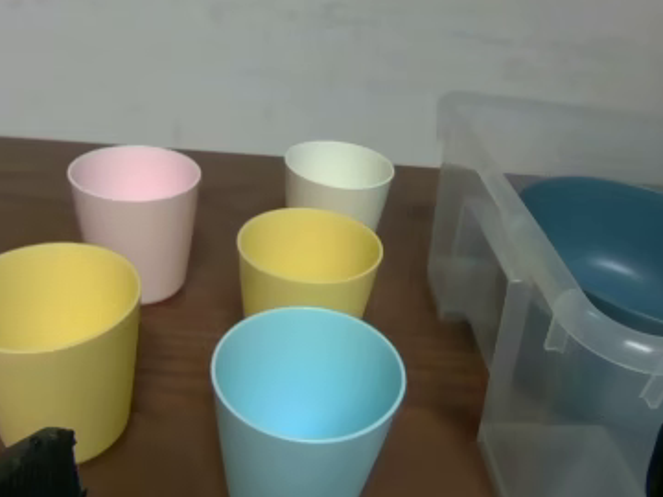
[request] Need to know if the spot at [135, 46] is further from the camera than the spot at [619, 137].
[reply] Yes
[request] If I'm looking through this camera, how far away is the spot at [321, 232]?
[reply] 34.7 cm
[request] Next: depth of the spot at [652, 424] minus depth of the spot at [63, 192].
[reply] -29.0 cm
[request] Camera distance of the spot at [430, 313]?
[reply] 41.8 cm
